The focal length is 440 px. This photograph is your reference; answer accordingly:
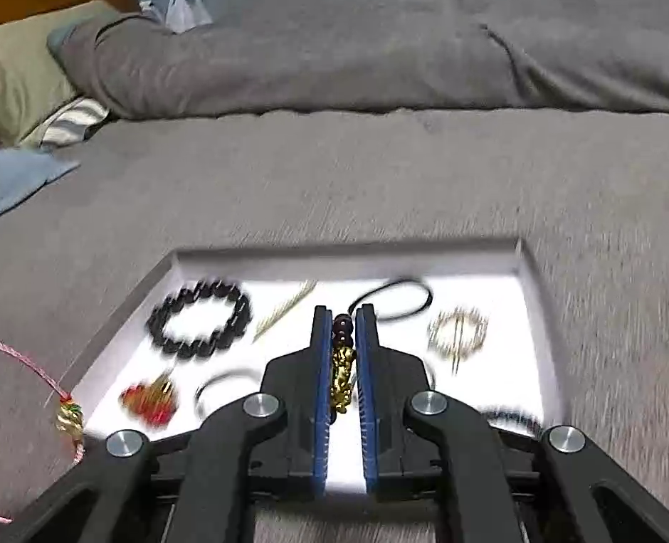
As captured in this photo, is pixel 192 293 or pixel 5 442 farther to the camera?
pixel 192 293

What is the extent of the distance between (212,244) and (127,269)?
9.5 cm

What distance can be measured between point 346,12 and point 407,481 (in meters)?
1.300

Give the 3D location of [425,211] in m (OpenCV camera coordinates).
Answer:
(0.089, -0.058, 0.417)

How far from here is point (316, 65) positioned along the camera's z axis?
29.16 inches

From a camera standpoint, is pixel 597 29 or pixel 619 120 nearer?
pixel 619 120

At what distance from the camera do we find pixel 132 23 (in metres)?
1.035

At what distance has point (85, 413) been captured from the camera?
260 mm

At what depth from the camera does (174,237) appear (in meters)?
0.460

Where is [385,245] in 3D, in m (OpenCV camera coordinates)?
(0.038, -0.019, 0.325)

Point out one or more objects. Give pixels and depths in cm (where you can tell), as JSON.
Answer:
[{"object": "cord bracelet", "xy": [11, 417]}, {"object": "black bead bracelet", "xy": [201, 321]}, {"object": "tray", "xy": [132, 310], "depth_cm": 32.4}]

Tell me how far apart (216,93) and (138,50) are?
0.370 metres

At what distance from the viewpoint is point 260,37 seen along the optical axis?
98.2 centimetres

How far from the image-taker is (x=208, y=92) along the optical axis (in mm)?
830

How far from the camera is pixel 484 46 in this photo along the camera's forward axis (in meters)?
0.633

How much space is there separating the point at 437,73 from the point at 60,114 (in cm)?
91.7

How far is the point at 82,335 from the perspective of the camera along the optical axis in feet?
1.119

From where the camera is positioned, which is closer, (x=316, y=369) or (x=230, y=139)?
(x=316, y=369)
